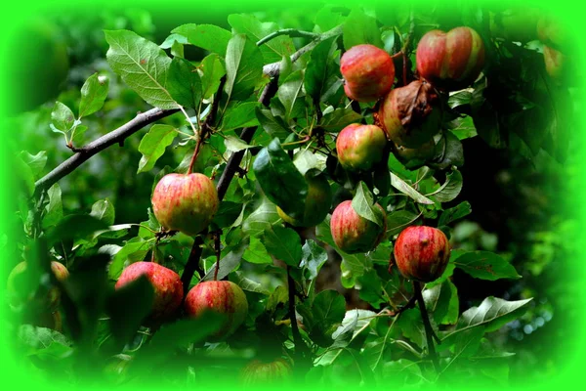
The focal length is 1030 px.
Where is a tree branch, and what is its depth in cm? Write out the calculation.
Pixel: (101, 146)
Endpoints: (35, 186), (178, 108)
Span in pixels = sqrt((178 - 35)^2 + (186 - 108)^2) = 163 px
True span ≈ 18.1 cm
Depth = focal length * true span / span in pixels = 1030 * 18.1 / 163 = 114.4 cm
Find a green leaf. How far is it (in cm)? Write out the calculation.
Pixel: (280, 179)
Endpoints: (264, 148), (300, 215)
Span in pixels = sqrt((300 - 264)^2 + (215 - 148)^2) = 76 px
True span ≈ 6.9 cm
Depth = focal length * true span / span in pixels = 1030 * 6.9 / 76 = 93.5 cm
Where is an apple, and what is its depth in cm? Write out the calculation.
Pixel: (410, 114)
Endpoints: (397, 144), (427, 82)
Span in pixels = sqrt((427 - 397)^2 + (144 - 82)^2) = 69 px
True span ≈ 6.1 cm
Depth = focal length * true span / span in pixels = 1030 * 6.1 / 69 = 91.1 cm
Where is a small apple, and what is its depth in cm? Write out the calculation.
Pixel: (185, 202)
Endpoints: (152, 201), (219, 203)
Span in pixels = sqrt((219 - 152)^2 + (203 - 201)^2) = 67 px
True span ≈ 6.4 cm
Depth = focal length * true span / span in pixels = 1030 * 6.4 / 67 = 98.4 cm
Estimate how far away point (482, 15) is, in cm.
96.7
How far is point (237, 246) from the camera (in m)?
1.110
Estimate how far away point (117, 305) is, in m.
0.695
